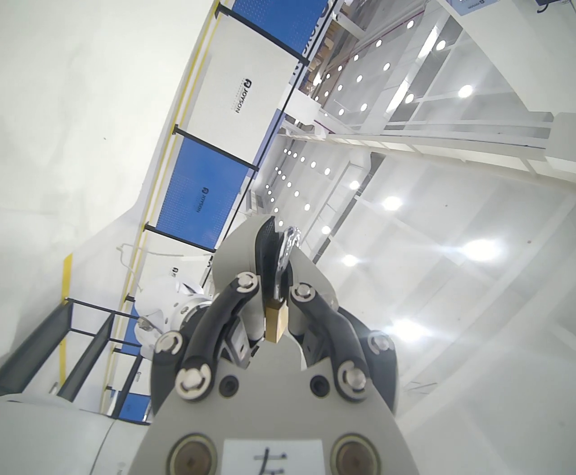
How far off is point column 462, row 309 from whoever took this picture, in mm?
5059 mm
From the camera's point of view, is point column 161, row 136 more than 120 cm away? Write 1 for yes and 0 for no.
1
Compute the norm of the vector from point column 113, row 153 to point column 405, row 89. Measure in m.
10.727 m
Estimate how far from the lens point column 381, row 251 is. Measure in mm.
7240 mm
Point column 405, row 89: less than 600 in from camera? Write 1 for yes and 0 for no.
1
